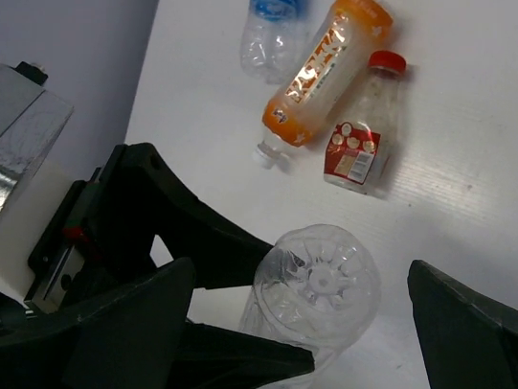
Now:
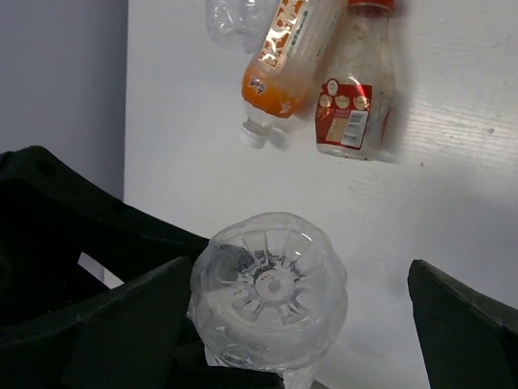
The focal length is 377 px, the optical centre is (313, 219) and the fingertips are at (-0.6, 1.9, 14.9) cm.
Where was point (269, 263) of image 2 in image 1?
[321, 263]
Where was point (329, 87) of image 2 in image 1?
[343, 129]
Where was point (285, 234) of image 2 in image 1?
[335, 242]
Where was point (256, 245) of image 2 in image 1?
[312, 249]
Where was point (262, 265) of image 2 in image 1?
[315, 265]
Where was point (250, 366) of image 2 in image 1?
[301, 340]
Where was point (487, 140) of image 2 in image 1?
[466, 194]
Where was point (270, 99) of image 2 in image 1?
[289, 128]
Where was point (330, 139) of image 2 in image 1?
[338, 172]
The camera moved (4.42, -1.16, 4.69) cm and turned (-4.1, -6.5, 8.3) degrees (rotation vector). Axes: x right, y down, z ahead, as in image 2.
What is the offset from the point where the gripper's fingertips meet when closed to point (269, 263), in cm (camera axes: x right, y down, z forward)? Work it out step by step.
In image 1: (321, 263)
Lens distortion: small
With the camera's turn undone = (321, 263) rotated by (4.1, 6.5, -8.3) degrees = (368, 231)
Shift in x = 368 - 269 = 99 px
Pixels from centre = 368 - 313 = 55 px
Depth = (focal length · move right - pixels from centre · move ahead) / shift = (377 · 4.42 - 55 · 4.69) / 99 = (1666.34 - 257.95) / 99 = 1408.39 / 99 = 14.2 cm
Right of the camera = (x - centre x) · depth / focal length = (269 - 313) · 14.2 / 377 = -1.7 cm
Down from the camera = (y - centre y) · depth / focal length = (263 - 219) · 14.2 / 377 = 1.7 cm
From the fingertips = (right, down, depth) - fingertips = (-1.7, 1.7, 14.2) - (-0.6, 1.9, 14.9) = (-1.1, -0.2, -0.7) cm
Between the fingers? yes
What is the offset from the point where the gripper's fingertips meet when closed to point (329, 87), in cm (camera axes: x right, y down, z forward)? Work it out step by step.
In image 1: (343, 129)
Lens distortion: small
With the camera's turn undone = (343, 129) rotated by (4.1, 6.5, -8.3) degrees = (372, 92)
Shift in x = 372 - 329 = 43 px
Pixels from centre = 372 - 313 = 59 px
Depth = (focal length · move right - pixels from centre · move ahead) / shift = (377 · 4.42 - 59 · 4.69) / 43 = (1666.34 - 276.71) / 43 = 1389.63 / 43 = 32.3 cm
Right of the camera = (x - centre x) · depth / focal length = (329 - 313) · 32.3 / 377 = 1.4 cm
Down from the camera = (y - centre y) · depth / focal length = (87 - 219) · 32.3 / 377 = -11.3 cm
From the fingertips = (right, down, depth) - fingertips = (1.4, -11.3, 32.3) - (-0.6, 1.9, 14.9) = (2.0, -13.2, 17.4) cm
Between the fingers? no
